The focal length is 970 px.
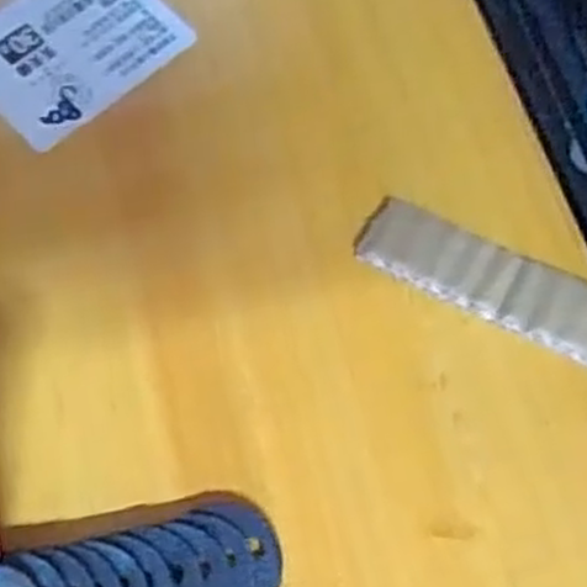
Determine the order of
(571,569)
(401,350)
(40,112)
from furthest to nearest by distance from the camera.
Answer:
(40,112), (401,350), (571,569)

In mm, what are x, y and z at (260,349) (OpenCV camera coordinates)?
(-8, 14, 248)

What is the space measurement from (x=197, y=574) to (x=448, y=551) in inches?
2.32

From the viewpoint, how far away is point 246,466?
0.236 metres

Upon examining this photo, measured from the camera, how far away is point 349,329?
0.251 m

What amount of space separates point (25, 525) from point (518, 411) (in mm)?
124

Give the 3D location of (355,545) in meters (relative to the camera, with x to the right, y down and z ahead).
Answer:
(0.015, 0.060, 0.229)

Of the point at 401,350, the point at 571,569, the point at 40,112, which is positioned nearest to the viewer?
the point at 571,569

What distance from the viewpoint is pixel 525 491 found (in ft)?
0.770

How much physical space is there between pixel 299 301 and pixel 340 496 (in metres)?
0.052

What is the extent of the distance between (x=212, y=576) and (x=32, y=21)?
0.173 m

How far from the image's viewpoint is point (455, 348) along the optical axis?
0.250 meters

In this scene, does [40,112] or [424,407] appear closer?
[424,407]

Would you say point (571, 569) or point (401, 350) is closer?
point (571, 569)

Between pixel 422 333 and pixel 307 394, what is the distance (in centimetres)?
3.4

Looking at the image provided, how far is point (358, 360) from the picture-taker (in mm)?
249

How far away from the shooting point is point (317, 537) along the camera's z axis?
23.0 centimetres

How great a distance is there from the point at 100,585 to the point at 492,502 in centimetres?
9.4

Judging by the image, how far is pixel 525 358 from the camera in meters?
0.248

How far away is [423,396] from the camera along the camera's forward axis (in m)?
0.245

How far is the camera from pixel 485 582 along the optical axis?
0.226 m

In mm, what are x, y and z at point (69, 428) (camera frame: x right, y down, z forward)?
(-56, 34, 237)

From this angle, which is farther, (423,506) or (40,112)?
(40,112)
